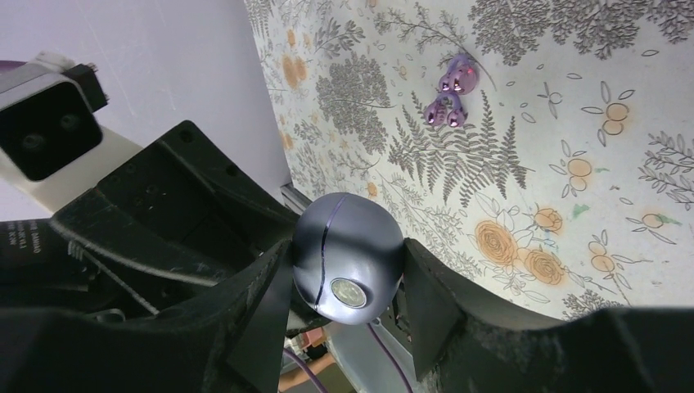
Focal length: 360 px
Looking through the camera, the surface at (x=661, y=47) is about 150 mm away.
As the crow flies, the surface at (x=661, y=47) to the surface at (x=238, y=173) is 208 mm.
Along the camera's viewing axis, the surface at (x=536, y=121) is 211 mm out.
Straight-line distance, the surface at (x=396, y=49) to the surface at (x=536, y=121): 134 mm.
